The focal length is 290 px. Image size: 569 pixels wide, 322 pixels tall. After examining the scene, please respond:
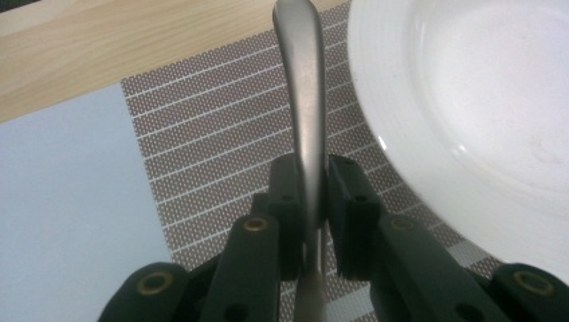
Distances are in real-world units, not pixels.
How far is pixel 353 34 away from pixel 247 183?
87 mm

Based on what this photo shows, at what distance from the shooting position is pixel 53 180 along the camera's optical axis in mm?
150

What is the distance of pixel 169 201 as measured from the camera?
148mm

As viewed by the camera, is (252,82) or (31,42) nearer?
(252,82)

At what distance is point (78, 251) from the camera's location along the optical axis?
0.467 feet

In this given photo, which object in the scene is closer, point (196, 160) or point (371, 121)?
point (371, 121)

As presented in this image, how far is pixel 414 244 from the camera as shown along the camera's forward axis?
0.064 m

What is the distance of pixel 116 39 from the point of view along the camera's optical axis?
0.191 metres

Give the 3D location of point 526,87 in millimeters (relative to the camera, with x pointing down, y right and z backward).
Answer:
(-40, 131, -156)

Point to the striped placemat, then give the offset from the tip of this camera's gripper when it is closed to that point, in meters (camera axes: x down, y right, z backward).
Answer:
(222,126), offset (-0.026, -0.043, -0.043)

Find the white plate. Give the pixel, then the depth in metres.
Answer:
[470,106], 0.153 metres

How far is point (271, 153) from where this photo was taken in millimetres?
154

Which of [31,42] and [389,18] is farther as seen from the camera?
[31,42]

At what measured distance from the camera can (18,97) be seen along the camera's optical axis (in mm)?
182

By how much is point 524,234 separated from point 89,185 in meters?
0.200

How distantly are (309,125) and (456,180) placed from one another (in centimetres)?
7.4

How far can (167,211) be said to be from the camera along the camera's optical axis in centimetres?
14.7

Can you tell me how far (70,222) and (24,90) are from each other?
0.101 metres

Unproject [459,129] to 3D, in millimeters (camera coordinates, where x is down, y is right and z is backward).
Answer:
(-16, 90, -149)
